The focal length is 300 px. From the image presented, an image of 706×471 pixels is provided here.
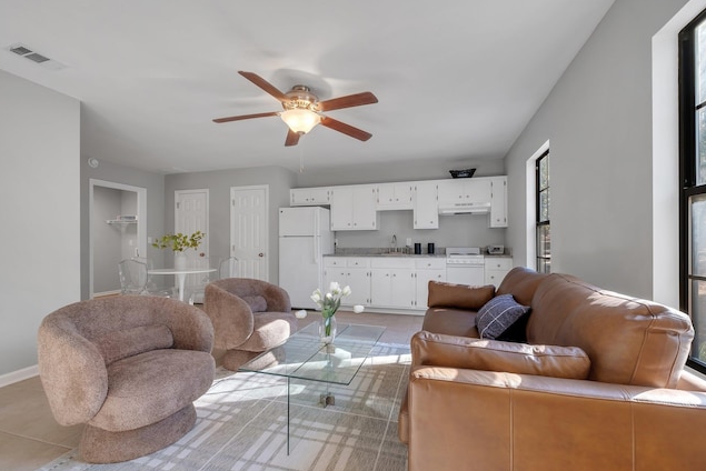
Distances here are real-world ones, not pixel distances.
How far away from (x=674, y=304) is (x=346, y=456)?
5.85ft

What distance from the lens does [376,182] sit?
18.5 ft

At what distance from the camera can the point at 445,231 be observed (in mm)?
5319

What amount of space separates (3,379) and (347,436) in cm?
289

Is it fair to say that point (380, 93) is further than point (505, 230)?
No

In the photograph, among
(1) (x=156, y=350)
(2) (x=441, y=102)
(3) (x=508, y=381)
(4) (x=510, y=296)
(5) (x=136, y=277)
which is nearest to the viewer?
(3) (x=508, y=381)

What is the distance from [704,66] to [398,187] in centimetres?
393

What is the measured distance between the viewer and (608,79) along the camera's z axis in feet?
5.95

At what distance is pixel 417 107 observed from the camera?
308cm

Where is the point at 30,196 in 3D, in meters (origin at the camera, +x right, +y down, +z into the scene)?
(-2.81, -0.35, 2.61)

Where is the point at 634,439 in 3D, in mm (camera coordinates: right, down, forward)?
(832, 603, 893)

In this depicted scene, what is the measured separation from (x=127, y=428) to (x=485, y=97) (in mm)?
3604

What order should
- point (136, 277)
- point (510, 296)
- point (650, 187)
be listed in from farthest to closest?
point (136, 277) → point (510, 296) → point (650, 187)

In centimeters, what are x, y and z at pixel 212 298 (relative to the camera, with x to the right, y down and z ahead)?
(-128, 57, 274)

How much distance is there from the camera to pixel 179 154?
4.71 meters

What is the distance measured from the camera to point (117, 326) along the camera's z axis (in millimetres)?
1880

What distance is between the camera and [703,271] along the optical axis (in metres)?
1.31

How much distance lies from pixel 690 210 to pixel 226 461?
2585 millimetres

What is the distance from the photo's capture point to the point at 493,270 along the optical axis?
15.1 feet

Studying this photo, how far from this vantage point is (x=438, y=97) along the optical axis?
9.40 ft

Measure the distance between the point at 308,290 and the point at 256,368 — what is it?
3461 millimetres

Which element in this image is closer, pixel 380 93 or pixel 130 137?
pixel 380 93
